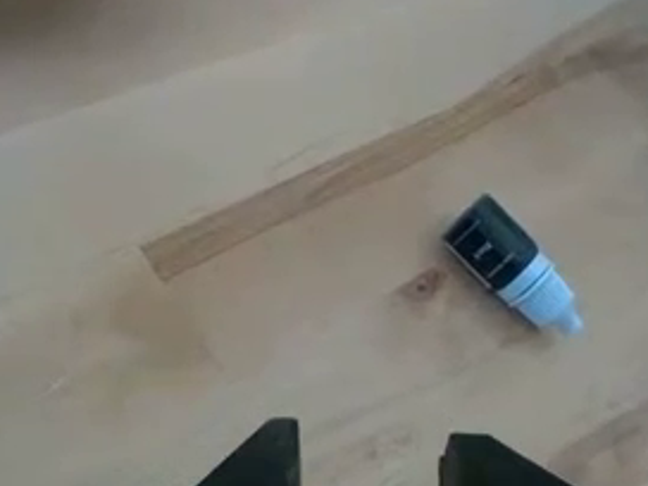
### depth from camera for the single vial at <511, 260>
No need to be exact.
approximately 22 cm

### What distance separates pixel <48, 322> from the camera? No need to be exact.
approximately 18 cm

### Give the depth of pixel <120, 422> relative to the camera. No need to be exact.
approximately 18 cm

